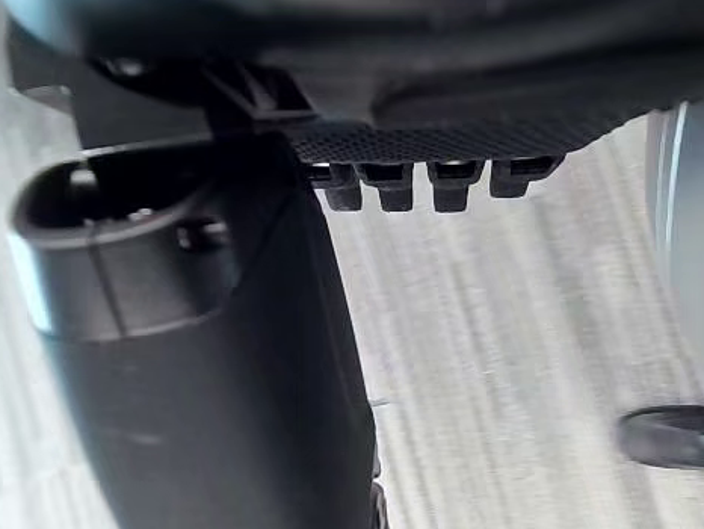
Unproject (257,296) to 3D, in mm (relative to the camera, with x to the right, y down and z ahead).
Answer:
(-11, 4, 53)

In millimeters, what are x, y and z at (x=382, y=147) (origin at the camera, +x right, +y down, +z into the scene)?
(6, -21, 81)

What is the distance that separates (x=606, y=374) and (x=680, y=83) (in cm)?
57.7

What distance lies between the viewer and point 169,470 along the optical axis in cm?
5.5

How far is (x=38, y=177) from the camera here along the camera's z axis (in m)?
0.054

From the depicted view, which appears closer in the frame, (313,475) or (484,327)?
(313,475)

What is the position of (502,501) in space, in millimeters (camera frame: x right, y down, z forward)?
(204, 321, 598)

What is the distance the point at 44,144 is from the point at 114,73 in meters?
1.156

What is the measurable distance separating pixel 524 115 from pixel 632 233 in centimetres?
55.8

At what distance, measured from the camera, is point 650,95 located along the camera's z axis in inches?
2.12

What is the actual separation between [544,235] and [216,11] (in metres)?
0.583

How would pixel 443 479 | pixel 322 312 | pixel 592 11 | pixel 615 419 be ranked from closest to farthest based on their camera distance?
pixel 592 11 → pixel 322 312 → pixel 615 419 → pixel 443 479

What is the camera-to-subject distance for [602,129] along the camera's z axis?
0.232 feet

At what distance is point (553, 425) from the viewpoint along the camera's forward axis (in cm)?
56.4

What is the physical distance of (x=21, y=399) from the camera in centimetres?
109.4

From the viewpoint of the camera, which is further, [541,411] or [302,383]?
[541,411]

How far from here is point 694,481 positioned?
0.494 meters

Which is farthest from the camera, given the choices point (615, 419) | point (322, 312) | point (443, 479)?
point (443, 479)

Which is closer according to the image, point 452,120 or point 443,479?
point 452,120

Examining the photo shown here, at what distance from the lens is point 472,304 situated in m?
0.610

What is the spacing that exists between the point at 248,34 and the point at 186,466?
0.048m

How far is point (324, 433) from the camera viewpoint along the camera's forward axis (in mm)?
64

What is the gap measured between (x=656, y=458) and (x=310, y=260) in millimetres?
620
